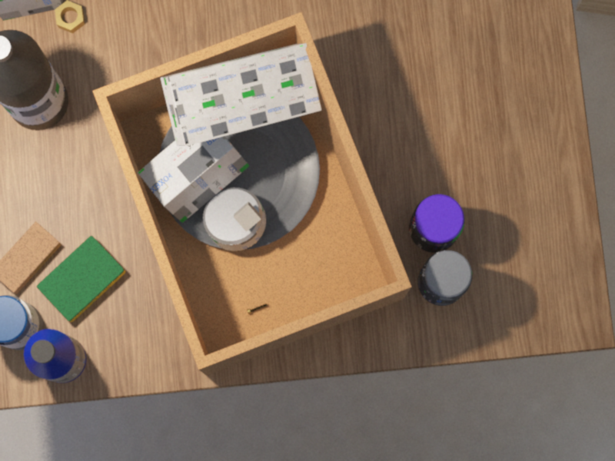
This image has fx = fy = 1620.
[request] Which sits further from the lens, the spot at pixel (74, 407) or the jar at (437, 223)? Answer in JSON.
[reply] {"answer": "spot at pixel (74, 407)"}
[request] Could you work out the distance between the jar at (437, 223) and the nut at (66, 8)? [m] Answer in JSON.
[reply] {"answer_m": 0.62}
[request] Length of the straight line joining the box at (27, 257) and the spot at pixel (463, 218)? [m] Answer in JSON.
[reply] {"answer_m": 0.62}
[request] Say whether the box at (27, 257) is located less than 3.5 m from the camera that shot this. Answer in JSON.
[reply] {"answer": true}
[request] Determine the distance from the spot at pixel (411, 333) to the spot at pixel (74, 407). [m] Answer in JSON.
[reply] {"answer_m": 0.89}
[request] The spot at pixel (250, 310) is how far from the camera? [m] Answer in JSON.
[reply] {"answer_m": 2.30}
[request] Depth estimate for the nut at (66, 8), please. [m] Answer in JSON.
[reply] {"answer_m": 2.35}
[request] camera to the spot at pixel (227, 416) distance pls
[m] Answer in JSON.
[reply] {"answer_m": 2.96}
